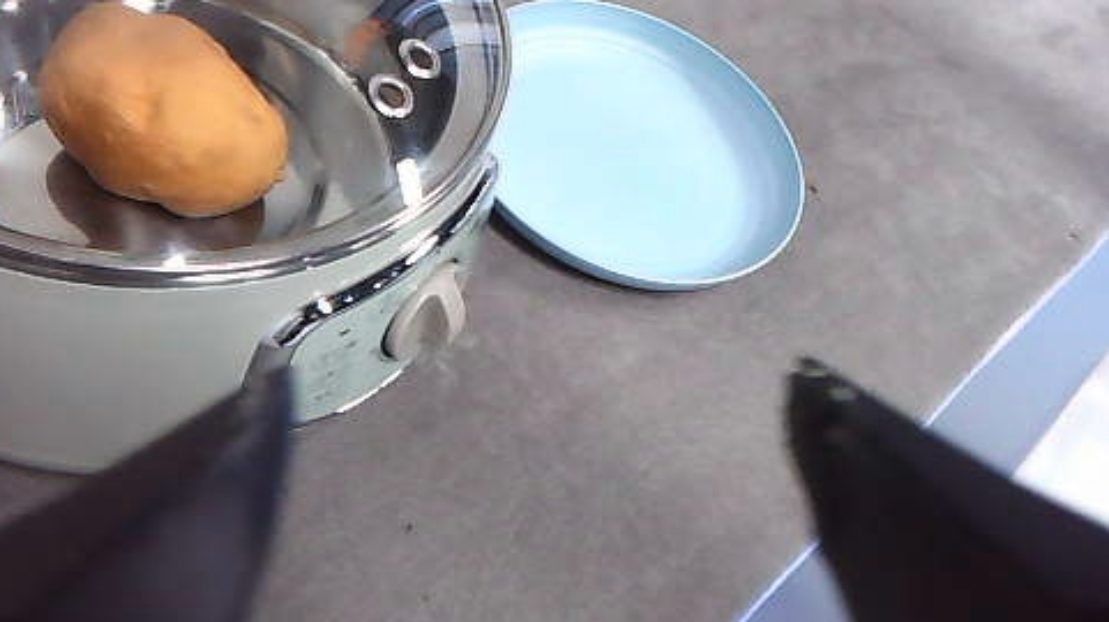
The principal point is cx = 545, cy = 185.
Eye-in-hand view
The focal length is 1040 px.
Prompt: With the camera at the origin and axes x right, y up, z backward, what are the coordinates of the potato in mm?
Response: [-134, 28, -357]

